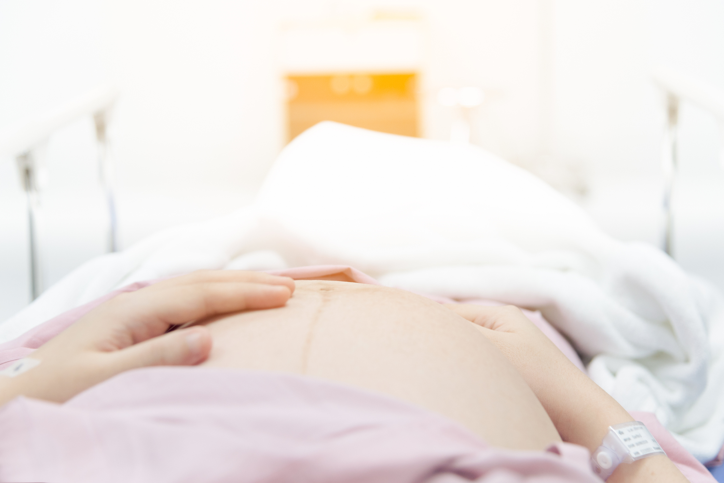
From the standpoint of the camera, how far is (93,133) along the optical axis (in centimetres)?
390

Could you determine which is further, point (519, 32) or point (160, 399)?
point (519, 32)

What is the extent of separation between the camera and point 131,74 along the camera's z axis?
395cm

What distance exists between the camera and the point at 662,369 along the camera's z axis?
26.0 inches

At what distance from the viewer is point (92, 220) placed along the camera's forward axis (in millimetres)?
2094

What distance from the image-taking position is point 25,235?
1.88m

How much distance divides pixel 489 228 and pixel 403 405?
530mm

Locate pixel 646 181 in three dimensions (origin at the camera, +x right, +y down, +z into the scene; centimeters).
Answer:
(198, -42, 349)

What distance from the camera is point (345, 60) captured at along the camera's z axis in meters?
3.73

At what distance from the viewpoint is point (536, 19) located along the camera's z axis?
4.09 meters

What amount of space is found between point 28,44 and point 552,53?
4.09 meters

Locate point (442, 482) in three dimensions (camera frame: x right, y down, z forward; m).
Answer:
(0.04, 0.13, 0.27)

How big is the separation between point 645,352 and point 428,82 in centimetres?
346

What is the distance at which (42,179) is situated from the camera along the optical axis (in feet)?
2.81

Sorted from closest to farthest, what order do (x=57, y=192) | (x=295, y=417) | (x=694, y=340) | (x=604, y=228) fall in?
(x=295, y=417) → (x=694, y=340) → (x=604, y=228) → (x=57, y=192)

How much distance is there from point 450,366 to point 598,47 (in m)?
4.18

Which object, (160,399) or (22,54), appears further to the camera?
(22,54)

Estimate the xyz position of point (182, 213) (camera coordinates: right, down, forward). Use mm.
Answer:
(-778, -120, 2180)

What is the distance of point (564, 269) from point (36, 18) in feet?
14.7

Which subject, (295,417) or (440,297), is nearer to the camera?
(295,417)

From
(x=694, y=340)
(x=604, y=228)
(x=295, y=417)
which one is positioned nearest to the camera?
(x=295, y=417)

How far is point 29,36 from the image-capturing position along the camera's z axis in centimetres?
382

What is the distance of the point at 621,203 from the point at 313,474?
2.45m
